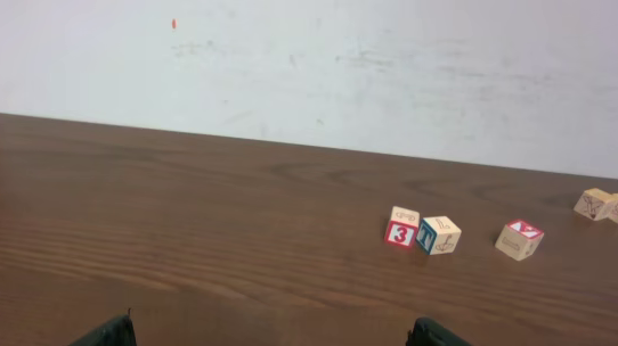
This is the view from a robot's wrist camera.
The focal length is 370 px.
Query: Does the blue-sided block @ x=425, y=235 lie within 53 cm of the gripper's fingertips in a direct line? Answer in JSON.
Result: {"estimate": true}
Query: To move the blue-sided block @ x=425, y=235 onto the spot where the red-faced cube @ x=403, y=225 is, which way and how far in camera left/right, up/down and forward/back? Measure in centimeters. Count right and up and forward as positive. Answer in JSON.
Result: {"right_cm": -2.5, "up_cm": 1.0, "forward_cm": -0.1}
